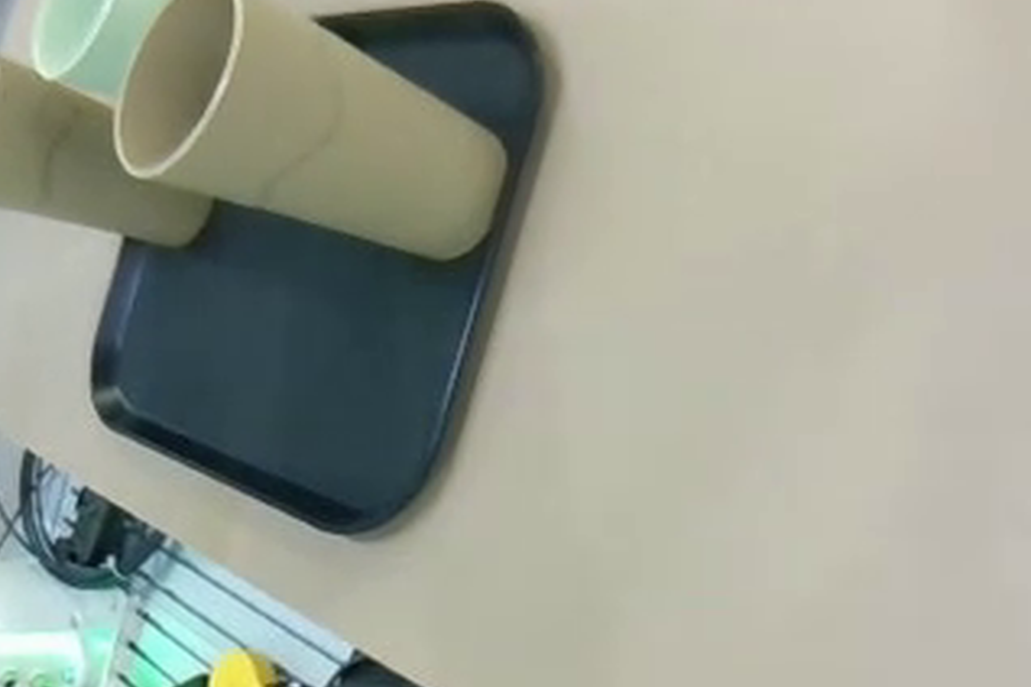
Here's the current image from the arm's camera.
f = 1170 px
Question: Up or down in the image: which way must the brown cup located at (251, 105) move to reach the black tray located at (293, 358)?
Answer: down

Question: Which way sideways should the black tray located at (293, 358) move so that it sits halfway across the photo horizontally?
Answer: right

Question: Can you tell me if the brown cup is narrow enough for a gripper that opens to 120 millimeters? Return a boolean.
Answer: true

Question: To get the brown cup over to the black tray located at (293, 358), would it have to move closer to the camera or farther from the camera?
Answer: farther

